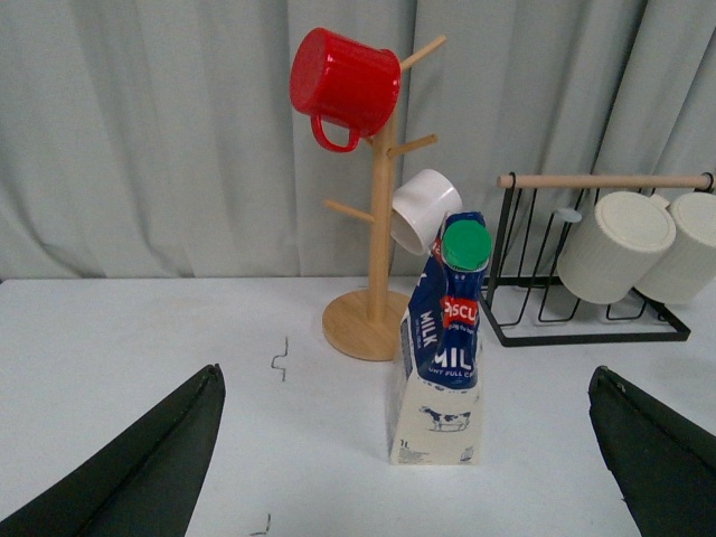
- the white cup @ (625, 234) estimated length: 12.5 cm
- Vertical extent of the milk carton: 21.3 cm
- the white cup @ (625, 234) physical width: 7.6 cm
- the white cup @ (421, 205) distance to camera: 45.0 cm
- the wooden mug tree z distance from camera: 51.3 cm
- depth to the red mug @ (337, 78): 33.0 cm
